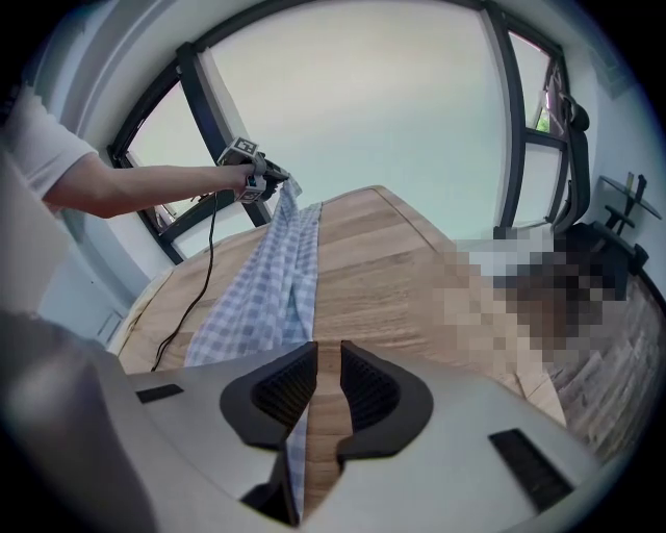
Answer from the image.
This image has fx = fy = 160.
Calculate the distance from point 327,408 to point 414,276. (Unit: millimeters)
160
Guess how far point 414,276 is from the lens. (Unit: millimeters)
172
Camera-to-point 368,336 range (millimeters)?
138
Which sits closer to the camera, point 390,133 or point 327,408, in this frame?
point 327,408
Point 314,274 farther than point 388,282 by (millimeters)?
48
Estimate depth: point 291,302. (Unit: millimeters)
191
Not the pixel distance, the real one: how far is point 368,336 from point 390,133 (millimeters)?
911
